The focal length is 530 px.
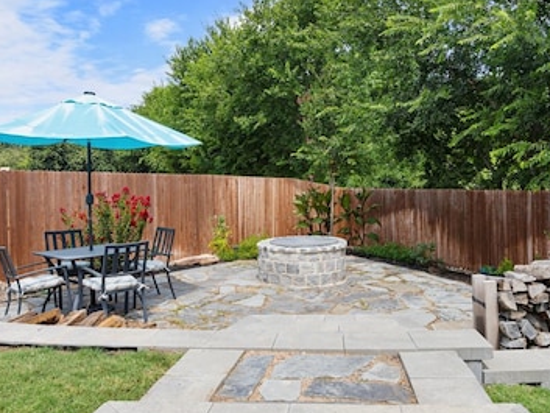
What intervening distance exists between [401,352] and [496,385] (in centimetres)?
77

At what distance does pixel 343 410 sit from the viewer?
123 inches

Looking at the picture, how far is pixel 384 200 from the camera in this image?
1192cm

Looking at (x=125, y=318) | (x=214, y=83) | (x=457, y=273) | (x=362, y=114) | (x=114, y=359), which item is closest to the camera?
(x=114, y=359)

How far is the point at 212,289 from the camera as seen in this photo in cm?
781

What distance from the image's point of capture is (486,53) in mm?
9029

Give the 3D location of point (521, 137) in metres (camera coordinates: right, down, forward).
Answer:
(4.38, -1.22, 9.14)

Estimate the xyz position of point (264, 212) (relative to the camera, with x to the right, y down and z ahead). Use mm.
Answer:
(-244, 136, 12864)

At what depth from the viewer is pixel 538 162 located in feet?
26.4

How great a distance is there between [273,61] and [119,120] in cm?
1434

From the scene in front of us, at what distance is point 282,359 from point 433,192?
707 cm

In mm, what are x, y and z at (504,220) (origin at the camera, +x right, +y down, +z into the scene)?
(3830, 228, 8660)

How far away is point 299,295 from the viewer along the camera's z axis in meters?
7.41

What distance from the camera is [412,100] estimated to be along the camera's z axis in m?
10.3

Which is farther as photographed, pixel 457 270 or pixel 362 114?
pixel 362 114

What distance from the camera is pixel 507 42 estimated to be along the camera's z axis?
7450mm

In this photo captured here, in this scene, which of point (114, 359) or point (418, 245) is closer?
point (114, 359)

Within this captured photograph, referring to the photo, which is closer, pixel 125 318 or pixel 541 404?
pixel 541 404

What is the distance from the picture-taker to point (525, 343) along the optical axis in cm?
485

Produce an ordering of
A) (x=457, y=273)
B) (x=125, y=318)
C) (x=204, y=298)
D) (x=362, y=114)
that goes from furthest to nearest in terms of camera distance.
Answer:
(x=362, y=114) → (x=457, y=273) → (x=204, y=298) → (x=125, y=318)

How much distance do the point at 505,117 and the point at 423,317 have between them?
15.7 ft

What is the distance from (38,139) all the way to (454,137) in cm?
711

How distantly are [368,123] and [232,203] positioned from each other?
348 centimetres
